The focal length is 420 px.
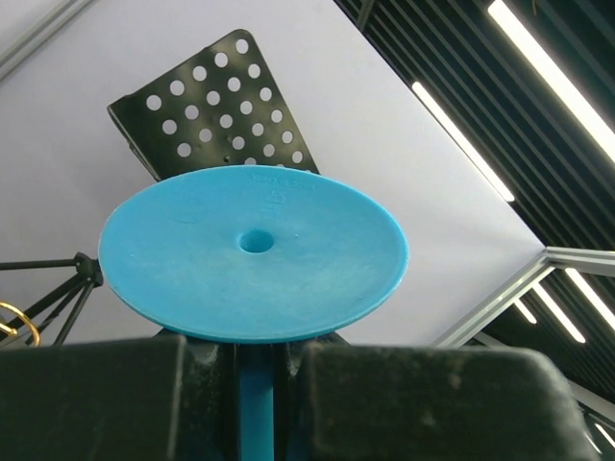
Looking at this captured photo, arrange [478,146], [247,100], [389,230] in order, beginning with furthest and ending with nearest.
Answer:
[478,146] > [247,100] > [389,230]

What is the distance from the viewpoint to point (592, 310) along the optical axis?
137.51 inches

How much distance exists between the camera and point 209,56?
63.6 cm

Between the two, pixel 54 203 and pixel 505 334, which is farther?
pixel 505 334

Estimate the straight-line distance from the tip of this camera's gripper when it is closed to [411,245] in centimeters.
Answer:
76.1

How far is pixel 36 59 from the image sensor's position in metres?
0.81

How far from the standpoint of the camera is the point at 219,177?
0.13m

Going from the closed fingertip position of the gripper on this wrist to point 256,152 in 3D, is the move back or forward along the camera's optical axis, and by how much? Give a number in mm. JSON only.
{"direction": "forward", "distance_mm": 576}

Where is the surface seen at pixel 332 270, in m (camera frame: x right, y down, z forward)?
(0.006, 0.010, 0.104)

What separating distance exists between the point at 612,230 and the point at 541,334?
2.02 metres

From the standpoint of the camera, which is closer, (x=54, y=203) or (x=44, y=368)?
(x=44, y=368)

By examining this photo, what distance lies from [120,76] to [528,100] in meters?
2.30

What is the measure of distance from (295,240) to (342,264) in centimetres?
1.5

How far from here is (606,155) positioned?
217.3 cm

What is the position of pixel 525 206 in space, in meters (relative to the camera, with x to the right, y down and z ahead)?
(1.559, -0.169, 3.130)

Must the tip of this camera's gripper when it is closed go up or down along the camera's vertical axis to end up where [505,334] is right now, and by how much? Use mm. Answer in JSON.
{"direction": "down", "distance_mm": 1040}

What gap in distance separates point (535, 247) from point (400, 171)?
319 mm

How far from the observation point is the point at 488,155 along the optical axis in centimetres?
312.7

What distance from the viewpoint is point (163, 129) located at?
2.062 feet

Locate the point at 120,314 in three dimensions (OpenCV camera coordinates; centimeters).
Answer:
(-38.8, 17.5, 82.7)

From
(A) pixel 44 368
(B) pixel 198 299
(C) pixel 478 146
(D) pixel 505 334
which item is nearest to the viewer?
(A) pixel 44 368

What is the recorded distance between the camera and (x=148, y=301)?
0.09 metres

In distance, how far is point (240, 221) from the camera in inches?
4.54

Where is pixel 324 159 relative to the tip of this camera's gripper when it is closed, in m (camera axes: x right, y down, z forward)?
(0.049, -0.163, 0.710)

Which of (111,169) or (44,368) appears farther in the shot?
(111,169)

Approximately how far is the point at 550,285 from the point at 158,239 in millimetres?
4302

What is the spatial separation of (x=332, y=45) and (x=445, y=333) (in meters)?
0.63
